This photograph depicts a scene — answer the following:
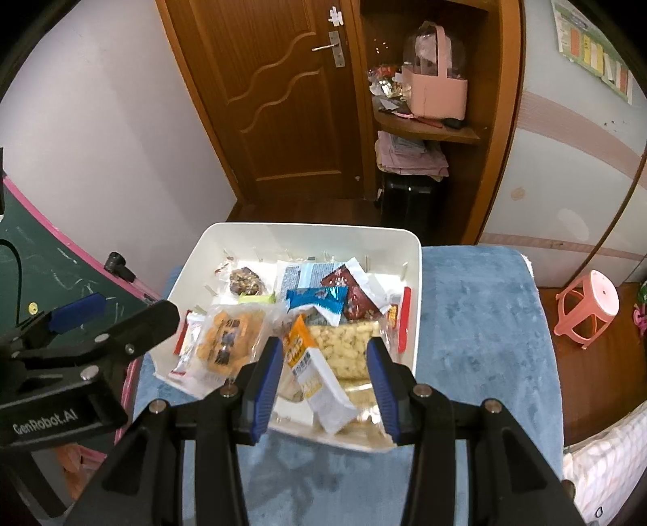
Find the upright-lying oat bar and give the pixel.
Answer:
(316,371)

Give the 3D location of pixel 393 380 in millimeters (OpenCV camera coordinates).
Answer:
(26, 39, 86)

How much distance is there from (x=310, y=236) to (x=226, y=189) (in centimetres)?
136.0

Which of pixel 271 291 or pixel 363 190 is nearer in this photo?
pixel 271 291

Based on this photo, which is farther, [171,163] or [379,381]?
[171,163]

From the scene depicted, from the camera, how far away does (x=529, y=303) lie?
0.927 ft

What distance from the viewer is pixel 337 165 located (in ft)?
4.303

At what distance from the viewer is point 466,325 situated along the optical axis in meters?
0.292

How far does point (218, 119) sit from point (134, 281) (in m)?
1.057

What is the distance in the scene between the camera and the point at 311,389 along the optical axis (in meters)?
0.230

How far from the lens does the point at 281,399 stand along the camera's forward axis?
0.917 ft

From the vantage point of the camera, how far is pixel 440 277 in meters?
0.339

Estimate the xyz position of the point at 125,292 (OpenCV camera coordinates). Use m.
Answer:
(-0.541, 0.039, 0.515)

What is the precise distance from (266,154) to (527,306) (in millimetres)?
1420

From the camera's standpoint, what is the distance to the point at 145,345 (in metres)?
0.083

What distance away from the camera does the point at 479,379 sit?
248 mm

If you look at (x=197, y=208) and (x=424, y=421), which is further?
(x=197, y=208)

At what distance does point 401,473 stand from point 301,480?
0.387ft
